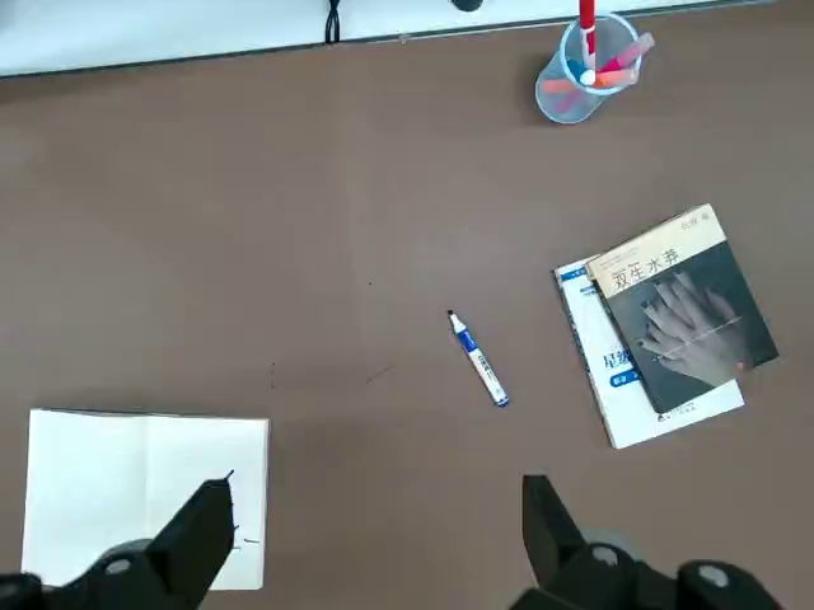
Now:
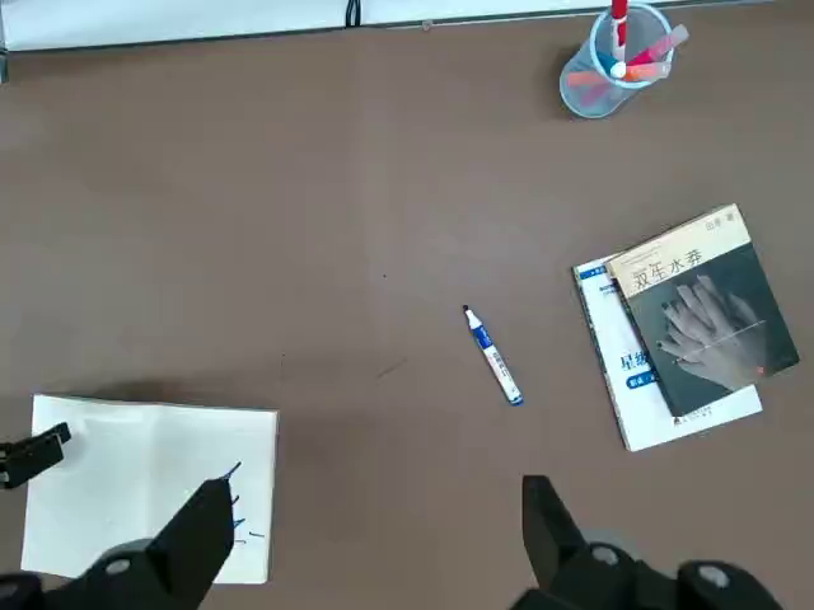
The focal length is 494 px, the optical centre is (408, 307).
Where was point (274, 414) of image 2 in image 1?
[264, 423]
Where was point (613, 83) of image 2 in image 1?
[584, 90]
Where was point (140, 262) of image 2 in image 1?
[131, 277]
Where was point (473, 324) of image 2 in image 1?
[458, 328]
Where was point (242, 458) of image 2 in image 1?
[234, 466]
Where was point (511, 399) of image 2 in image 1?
[498, 401]
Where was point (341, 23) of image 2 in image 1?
[321, 39]
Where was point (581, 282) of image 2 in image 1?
[563, 284]
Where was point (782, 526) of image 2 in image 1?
[768, 518]
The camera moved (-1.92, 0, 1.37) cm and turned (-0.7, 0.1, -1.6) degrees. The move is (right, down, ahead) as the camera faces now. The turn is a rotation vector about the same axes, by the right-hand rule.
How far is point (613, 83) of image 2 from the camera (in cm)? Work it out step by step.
Match in image 1: (584, 90)
Lens distortion: small
Corrected for the turn = (584, 90) rotated by (0.7, -0.1, 1.6) degrees = (590, 88)
Disparity in x = 590 - 613 = -23 px
Pixels from centre = 590 - 408 = 182 px
Depth = (focal length · move right - pixels from centre · move ahead) / disparity = (494 · (-1.92) - 182 · 1.37) / (-23) = (-948.48 - 249.34) / (-23) = -1197.82 / (-23) = 52.1 cm
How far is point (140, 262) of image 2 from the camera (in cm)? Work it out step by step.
Match in image 1: (131, 277)
Lens distortion: small
Corrected for the turn = (131, 277) rotated by (0.7, -0.1, 1.6) degrees = (131, 263)
Disparity in x = 131 - 140 = -9 px, too small to triangulate
Depth ≈ 59.7 cm
